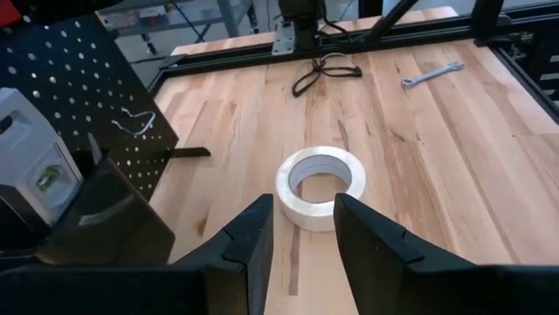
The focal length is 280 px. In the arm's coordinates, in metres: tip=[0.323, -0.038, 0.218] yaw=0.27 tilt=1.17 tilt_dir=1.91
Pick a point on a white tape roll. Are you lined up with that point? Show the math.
White tape roll: at (328, 160)
Where the gripper would land if lowered vertically: below the picture
Gap right in the picture ≈ 0.023 m
Gap up in the picture ≈ 0.217 m
Picture right, in the arm's axes = (cos(yaw), sin(yaw)) = (cos(0.27), sin(0.27)) = (0.964, 0.267)
Picture up, in the arm's axes = (-sin(yaw), cos(yaw)) = (-0.267, 0.964)
Move = gap right × picture right + gap up × picture up = 0.023 × (0.964, 0.267) + 0.217 × (-0.267, 0.964) = (-0.036, 0.215) m
New position = tip + move = (0.323, -0.038) + (-0.036, 0.215) = (0.287, 0.177) m
Length of the move = √((-0.036)² + 0.215²) = 0.218 m
Lined up (within 0.02 m)? 0.218 ≥ 0.02, so no
